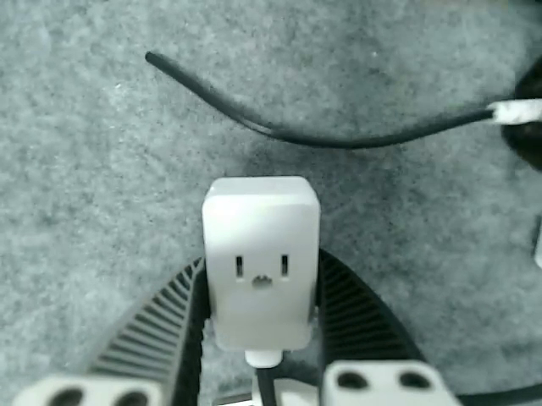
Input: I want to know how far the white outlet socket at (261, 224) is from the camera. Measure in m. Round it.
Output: 0.10 m
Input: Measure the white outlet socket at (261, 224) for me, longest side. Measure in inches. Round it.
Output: 2 in
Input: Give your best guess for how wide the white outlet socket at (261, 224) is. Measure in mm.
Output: 31 mm
